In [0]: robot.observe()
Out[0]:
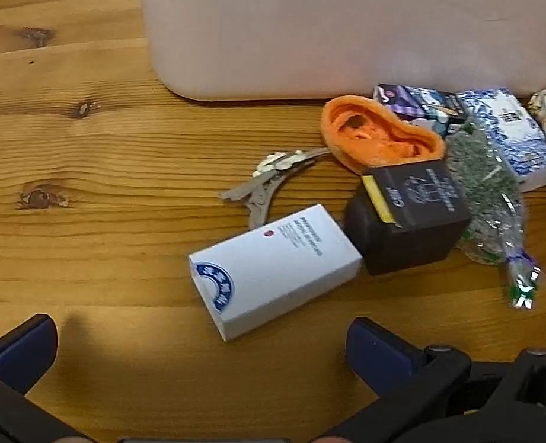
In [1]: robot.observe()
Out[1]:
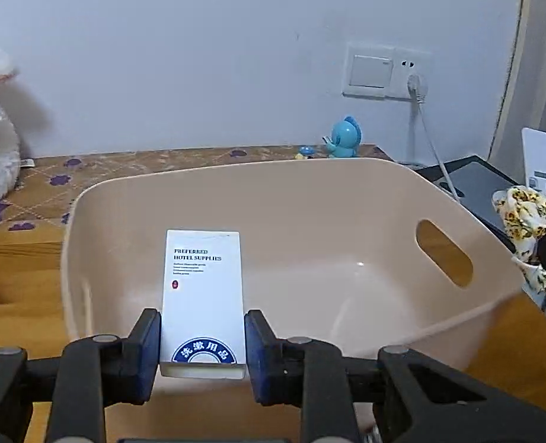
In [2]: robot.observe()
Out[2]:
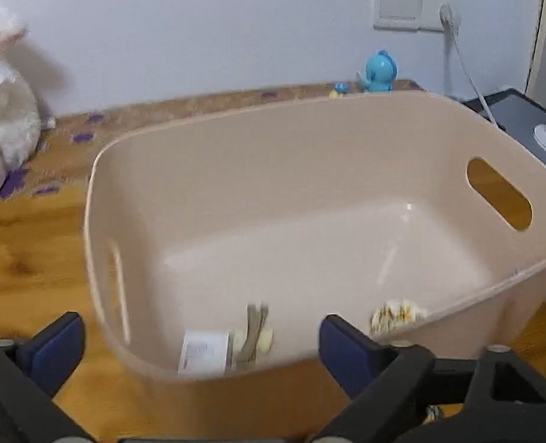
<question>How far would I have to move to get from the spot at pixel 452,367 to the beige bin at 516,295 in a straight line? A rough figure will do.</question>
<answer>148 mm</answer>
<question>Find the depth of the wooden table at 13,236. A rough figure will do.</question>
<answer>385 mm</answer>
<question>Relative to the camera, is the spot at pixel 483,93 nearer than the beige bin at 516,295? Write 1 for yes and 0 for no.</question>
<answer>0</answer>
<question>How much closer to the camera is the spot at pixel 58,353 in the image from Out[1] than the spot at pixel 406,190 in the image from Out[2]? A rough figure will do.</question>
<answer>93 mm</answer>
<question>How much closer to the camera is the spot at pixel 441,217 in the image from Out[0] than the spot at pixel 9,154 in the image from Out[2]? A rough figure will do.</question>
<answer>291 mm</answer>
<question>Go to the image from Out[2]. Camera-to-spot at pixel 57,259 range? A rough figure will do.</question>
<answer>365 mm</answer>
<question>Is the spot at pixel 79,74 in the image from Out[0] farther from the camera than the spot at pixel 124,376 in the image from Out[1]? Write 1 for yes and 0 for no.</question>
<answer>1</answer>
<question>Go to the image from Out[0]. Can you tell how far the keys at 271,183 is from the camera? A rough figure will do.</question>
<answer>194 mm</answer>
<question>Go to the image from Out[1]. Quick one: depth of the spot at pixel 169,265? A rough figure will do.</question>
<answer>165 mm</answer>
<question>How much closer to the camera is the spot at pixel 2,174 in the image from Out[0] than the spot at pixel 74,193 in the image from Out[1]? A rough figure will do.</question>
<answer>332 mm</answer>
